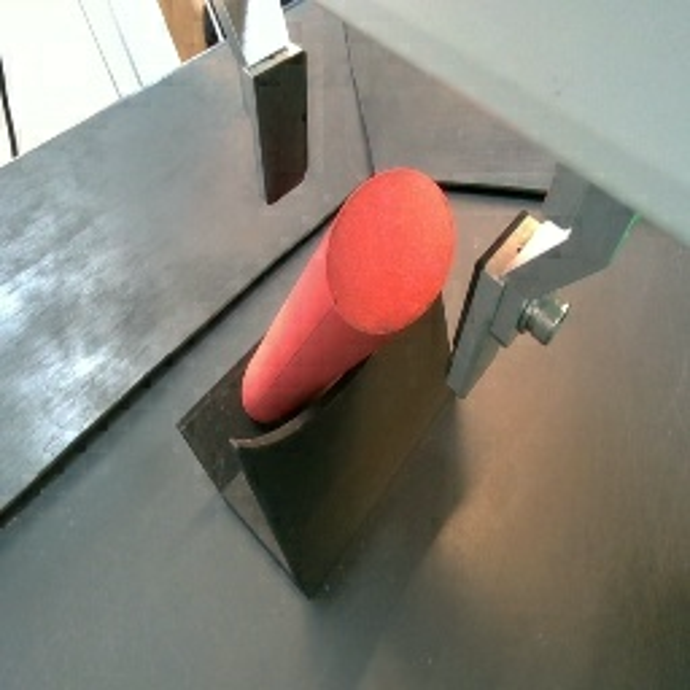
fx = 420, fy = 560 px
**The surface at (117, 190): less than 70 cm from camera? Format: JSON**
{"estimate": true}

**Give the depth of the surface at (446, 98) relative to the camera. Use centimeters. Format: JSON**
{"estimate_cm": 41.2}

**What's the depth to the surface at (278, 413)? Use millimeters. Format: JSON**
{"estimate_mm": 222}

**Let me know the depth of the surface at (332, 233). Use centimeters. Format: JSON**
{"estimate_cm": 12.4}

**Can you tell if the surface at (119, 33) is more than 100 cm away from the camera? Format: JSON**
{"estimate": false}

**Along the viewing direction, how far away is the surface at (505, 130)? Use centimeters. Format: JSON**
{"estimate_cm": 36.4}

